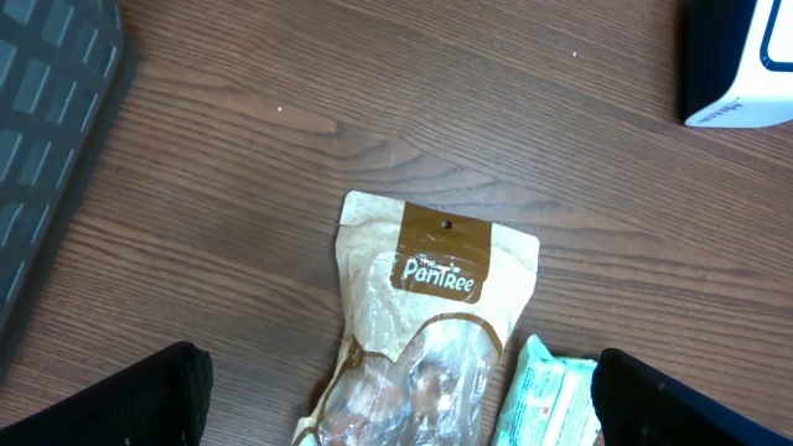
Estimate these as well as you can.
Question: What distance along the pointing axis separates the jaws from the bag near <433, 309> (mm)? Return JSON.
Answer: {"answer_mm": 157}

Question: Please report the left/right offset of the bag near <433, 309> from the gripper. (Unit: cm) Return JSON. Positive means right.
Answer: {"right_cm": 2.5}

